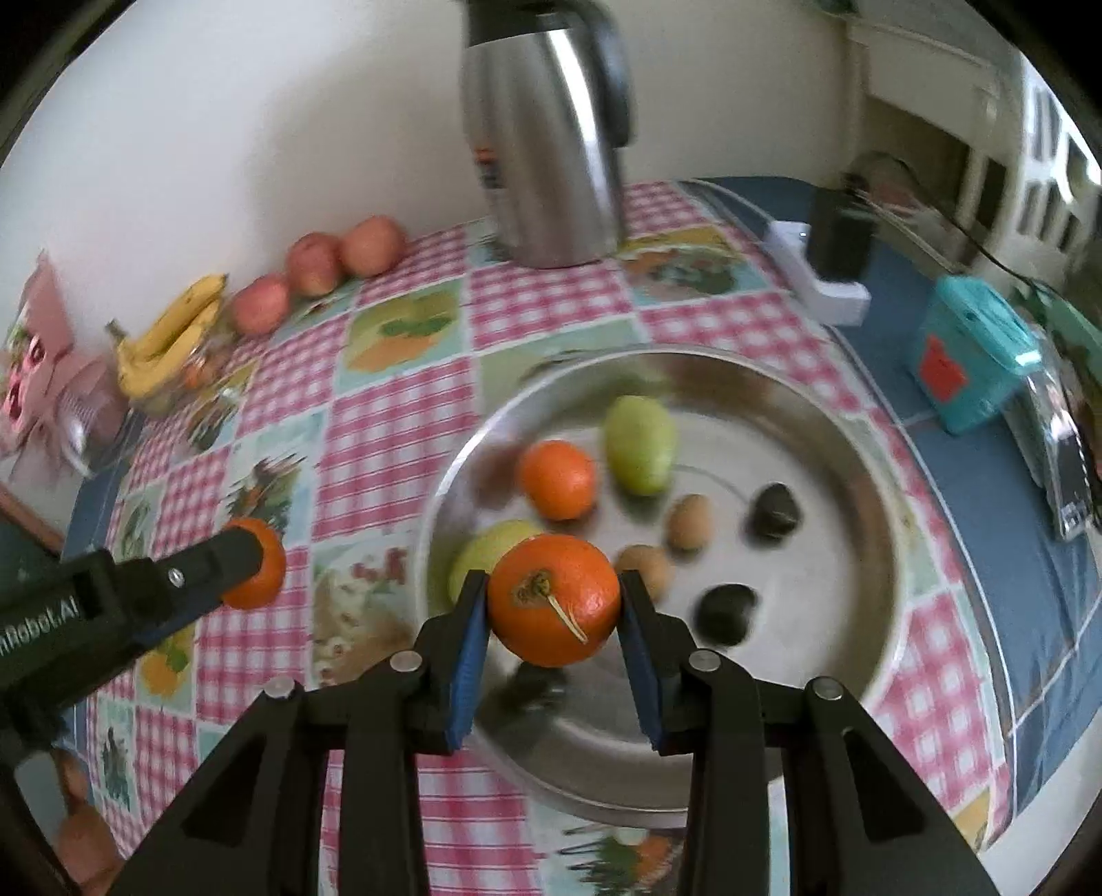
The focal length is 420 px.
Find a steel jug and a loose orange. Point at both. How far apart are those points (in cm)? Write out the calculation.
Steel jug: pixel (552, 138), depth ≈ 24.3 cm
Loose orange: pixel (558, 480), depth ≈ 19.6 cm
Offset across the image ≈ 25.4 cm
Depth offset = 24.3 - 19.6 = 4.7 cm
Straight-line distance = √(offset across the image² + depth offset²) = √(25.4² + 4.7²) = 25.8 cm
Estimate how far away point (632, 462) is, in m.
0.197
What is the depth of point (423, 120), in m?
0.322
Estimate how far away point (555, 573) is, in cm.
10.2
